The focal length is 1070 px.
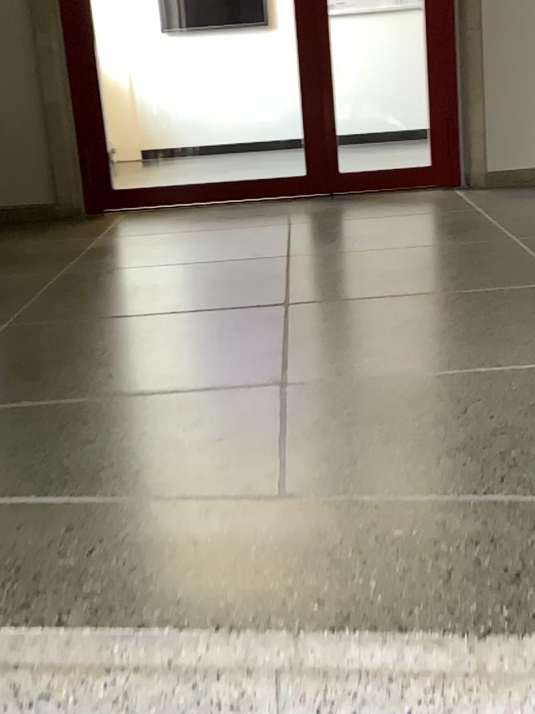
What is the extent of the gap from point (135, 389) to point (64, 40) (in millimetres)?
2834

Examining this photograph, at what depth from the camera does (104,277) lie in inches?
131

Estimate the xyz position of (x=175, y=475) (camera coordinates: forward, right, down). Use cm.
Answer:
(170, -14, 18)

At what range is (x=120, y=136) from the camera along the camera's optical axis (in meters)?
4.85

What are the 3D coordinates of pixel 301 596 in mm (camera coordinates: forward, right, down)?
(1288, 41, 282)

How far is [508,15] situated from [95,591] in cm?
377

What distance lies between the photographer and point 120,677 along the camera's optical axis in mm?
1358

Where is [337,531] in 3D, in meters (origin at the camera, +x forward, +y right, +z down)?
(1.46, 0.09, 0.23)

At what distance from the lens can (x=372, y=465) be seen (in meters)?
1.67

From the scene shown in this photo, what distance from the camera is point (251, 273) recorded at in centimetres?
320

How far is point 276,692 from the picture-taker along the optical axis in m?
1.31

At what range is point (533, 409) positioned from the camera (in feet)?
6.09

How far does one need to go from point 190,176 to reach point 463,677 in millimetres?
3838

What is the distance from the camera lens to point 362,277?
9.83 ft

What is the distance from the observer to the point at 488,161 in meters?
4.61
